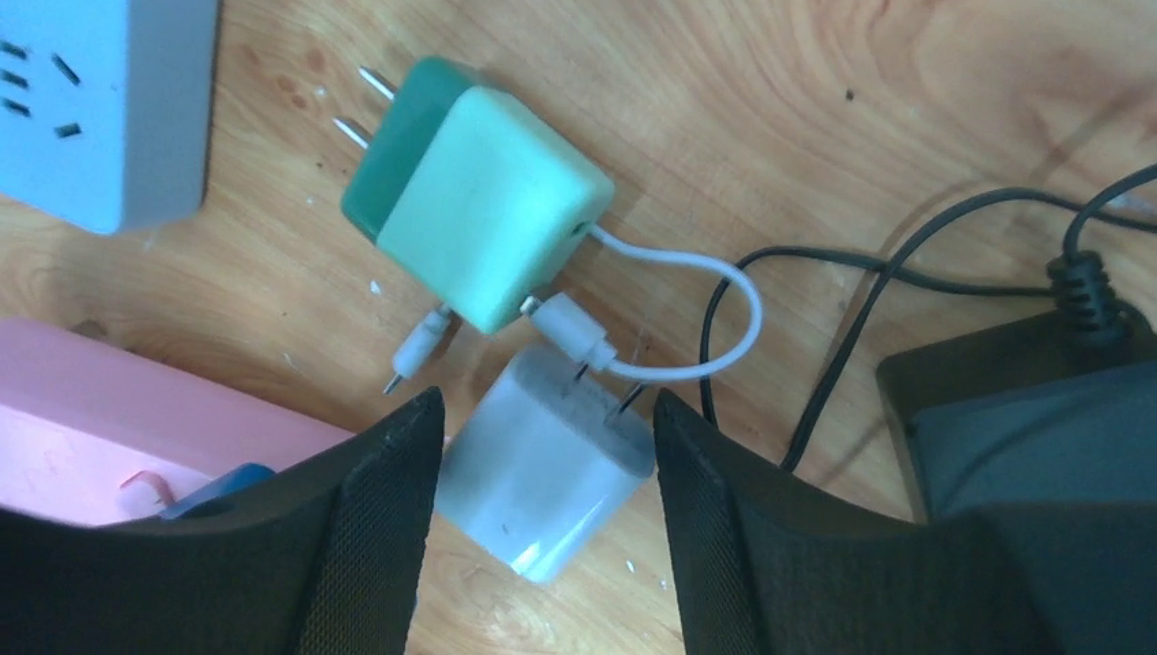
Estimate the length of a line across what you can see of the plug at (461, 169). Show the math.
True size ~ 4.2 cm
Endpoints: (389, 256), (519, 101)
Size in the image = sqrt((519 - 389)**2 + (256 - 101)**2) = 202 px
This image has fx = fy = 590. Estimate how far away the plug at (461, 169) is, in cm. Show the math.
Depth = focal length * true size / size in the image = 590 * 4.2 / 202 = 12.3 cm
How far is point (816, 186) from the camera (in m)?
0.127
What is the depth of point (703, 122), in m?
0.128
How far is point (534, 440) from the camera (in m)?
0.131
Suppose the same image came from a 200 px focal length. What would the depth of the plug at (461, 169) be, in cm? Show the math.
Depth = focal length * true size / size in the image = 200 * 4.2 / 202 = 4.2 cm
